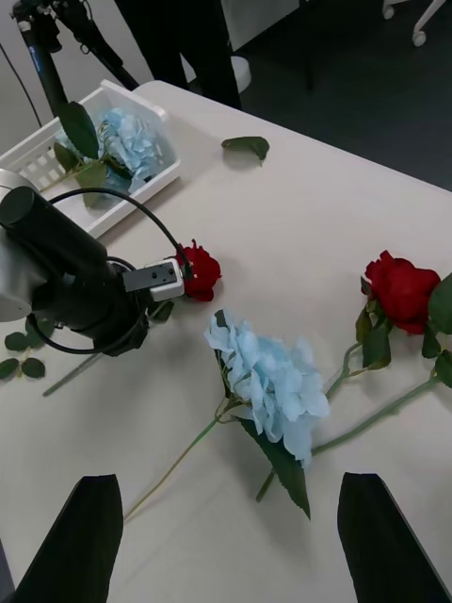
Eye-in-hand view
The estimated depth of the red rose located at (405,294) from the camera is 0.386m.
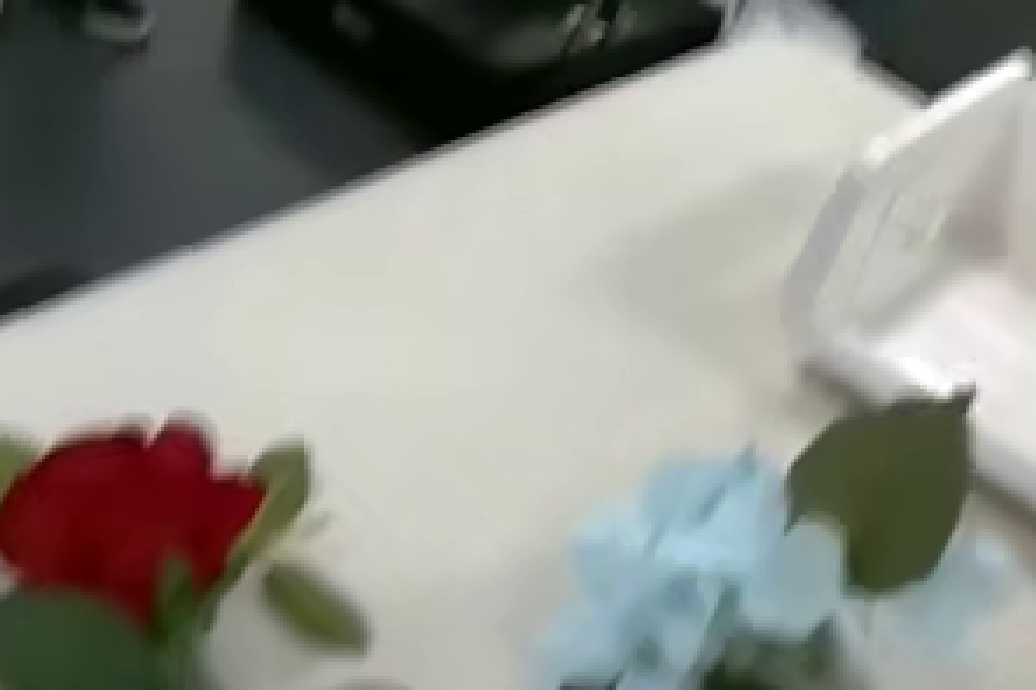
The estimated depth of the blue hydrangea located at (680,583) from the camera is 0.455m.
